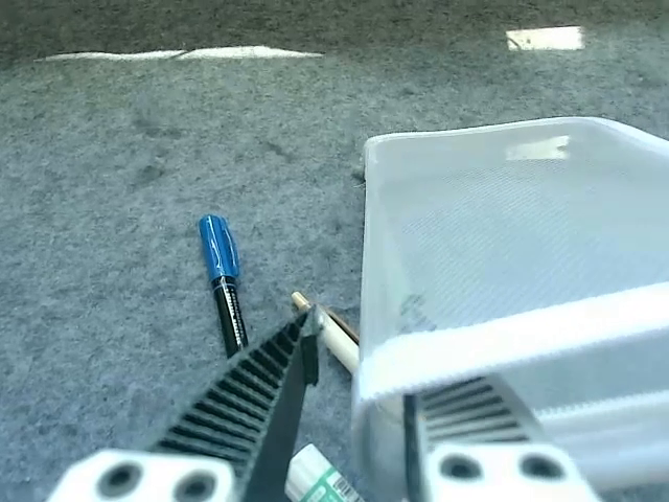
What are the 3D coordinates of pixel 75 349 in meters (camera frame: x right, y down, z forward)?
(-0.120, 0.047, 0.222)

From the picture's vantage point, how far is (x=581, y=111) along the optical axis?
0.324 m

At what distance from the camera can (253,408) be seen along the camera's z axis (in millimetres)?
101

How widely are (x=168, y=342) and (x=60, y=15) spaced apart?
0.984 feet

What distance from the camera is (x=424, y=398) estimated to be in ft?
0.301

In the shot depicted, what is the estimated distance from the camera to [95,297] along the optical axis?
236mm

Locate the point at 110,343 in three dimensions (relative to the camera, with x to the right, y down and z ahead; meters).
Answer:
(-0.105, 0.044, 0.223)

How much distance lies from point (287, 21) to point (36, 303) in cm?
27.2

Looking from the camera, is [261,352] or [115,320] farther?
[115,320]

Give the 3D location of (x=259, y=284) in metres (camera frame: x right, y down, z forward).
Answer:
(-0.038, 0.018, 0.240)

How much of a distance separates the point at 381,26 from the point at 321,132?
5.09 inches

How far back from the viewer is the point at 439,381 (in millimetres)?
93

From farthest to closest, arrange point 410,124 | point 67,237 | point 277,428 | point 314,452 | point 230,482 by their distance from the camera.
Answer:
point 410,124 → point 67,237 → point 314,452 → point 277,428 → point 230,482

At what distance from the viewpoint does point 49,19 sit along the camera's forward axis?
364 mm

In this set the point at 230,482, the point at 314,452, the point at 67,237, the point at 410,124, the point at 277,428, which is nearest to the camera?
the point at 230,482

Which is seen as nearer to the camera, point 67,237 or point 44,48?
point 67,237

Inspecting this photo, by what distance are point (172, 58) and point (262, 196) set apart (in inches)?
5.80

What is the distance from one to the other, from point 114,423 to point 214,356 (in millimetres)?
49

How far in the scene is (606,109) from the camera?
0.326 metres

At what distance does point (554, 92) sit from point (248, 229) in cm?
23.7

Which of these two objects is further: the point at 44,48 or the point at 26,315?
the point at 44,48

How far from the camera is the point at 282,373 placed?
4.47 inches

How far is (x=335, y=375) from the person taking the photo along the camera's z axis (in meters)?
0.217
